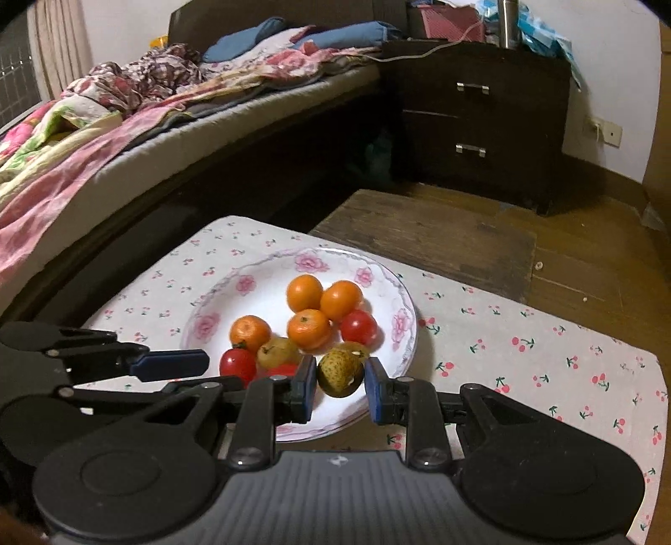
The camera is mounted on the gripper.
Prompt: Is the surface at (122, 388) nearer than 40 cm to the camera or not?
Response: yes

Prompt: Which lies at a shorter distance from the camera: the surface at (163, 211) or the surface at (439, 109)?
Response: the surface at (163, 211)

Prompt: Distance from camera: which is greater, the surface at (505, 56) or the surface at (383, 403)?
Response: the surface at (505, 56)

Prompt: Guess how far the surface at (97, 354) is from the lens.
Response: roughly 13.4 cm

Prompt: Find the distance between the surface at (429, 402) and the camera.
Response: roughly 8.4 cm

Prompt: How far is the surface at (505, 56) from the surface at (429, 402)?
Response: roughly 90.5 cm

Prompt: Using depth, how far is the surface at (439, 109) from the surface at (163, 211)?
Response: roughly 79.0 cm

